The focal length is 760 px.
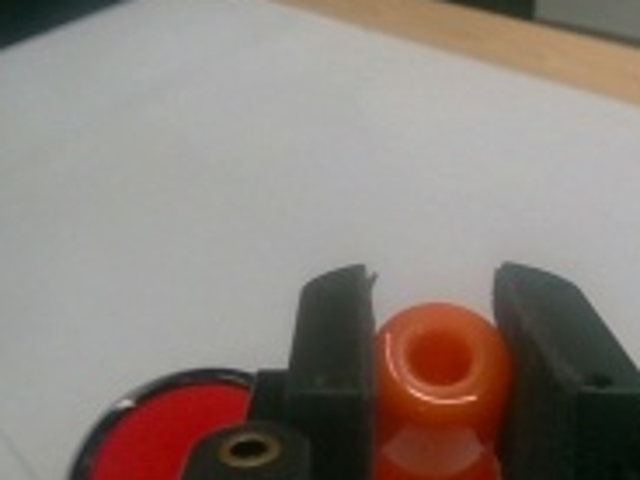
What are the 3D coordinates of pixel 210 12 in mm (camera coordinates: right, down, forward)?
(-75, -157, 539)

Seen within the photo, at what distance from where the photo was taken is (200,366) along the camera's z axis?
0.260m

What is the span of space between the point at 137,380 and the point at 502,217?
0.153 metres

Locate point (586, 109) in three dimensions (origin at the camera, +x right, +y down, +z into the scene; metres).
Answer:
(0.129, -0.063, 0.362)

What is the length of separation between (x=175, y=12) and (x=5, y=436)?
372 mm

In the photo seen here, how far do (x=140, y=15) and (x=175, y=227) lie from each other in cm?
27.4

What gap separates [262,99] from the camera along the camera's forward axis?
42.0cm

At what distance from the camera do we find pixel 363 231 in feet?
1.014

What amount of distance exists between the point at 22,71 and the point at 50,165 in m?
0.134

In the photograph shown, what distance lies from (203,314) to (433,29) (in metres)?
0.304

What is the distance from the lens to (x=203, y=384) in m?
0.236

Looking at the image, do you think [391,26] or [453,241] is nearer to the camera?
[453,241]

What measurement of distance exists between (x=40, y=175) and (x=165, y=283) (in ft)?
0.411

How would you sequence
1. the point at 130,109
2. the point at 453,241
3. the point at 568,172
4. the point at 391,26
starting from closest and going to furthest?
the point at 453,241
the point at 568,172
the point at 130,109
the point at 391,26

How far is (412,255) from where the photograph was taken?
0.292 m

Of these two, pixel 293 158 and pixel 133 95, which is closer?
pixel 293 158

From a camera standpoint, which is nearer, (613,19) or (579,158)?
(579,158)

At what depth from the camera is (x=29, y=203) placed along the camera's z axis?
365 mm

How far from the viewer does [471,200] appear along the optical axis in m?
0.316

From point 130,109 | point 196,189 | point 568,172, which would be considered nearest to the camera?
point 568,172

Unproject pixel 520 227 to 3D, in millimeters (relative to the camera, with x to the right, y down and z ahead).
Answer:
(79, -5, 295)

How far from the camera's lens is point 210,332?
274 millimetres

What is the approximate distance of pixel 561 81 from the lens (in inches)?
16.65
